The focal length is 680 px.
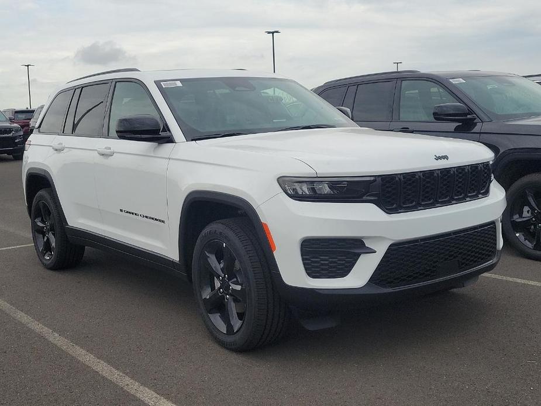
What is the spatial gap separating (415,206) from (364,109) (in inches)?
164

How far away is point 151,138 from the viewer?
4.69 m

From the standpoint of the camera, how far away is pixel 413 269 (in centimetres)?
377

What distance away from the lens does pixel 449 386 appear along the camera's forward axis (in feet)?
11.7

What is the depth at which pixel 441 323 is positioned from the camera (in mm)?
4543

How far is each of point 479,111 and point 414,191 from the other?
324cm

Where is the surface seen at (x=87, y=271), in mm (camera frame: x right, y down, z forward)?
(-1748, 656, 6473)

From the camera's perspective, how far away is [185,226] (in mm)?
4414

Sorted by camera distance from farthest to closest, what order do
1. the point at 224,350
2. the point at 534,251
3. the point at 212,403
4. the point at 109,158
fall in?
the point at 534,251 → the point at 109,158 → the point at 224,350 → the point at 212,403

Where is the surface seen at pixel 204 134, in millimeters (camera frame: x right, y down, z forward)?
(-450, -464, 4617)

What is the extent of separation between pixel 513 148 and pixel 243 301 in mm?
3486

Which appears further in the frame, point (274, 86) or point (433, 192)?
point (274, 86)

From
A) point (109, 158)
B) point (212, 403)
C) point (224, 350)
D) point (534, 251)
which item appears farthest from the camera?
point (534, 251)

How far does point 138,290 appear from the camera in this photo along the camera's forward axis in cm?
574

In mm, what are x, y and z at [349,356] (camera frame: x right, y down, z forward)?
(472, 918, 4055)

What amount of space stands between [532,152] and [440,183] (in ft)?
8.68

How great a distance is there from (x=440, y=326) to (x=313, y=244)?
1.38 m

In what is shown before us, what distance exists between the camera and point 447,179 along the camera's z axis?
3.99 meters

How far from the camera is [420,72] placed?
24.2 ft

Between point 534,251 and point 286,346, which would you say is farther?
point 534,251

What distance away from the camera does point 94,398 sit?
359 cm

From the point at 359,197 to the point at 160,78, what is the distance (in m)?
2.16
